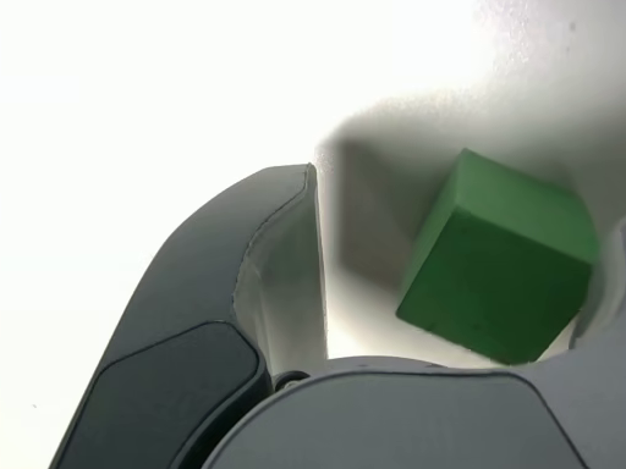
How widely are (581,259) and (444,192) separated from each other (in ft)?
0.14

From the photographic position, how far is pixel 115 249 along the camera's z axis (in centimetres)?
22.0

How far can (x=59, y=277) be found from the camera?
24.4cm

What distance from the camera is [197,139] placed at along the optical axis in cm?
17.6

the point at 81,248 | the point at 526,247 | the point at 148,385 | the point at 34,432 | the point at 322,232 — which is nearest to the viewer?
the point at 148,385

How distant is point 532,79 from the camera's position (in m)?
0.13

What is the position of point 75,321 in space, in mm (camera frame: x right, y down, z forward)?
(-129, 47, 260)

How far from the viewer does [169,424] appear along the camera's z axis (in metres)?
0.06

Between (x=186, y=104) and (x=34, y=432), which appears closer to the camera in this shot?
(x=186, y=104)

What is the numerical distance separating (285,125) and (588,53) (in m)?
0.09

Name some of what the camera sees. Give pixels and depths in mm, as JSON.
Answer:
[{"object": "green cube", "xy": [498, 261], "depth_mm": 117}]

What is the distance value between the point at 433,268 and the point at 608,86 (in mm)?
69

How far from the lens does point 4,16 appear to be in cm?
17.3

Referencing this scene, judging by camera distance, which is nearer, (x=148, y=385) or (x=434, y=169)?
(x=148, y=385)

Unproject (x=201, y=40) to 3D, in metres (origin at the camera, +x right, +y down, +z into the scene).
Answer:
(-0.037, -0.064, 0.155)

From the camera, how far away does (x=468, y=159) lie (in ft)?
0.46

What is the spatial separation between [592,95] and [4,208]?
0.820 ft

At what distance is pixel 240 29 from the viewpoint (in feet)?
0.49
